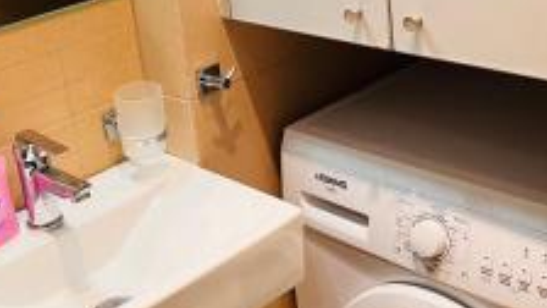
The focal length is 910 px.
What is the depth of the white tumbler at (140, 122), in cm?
143.7
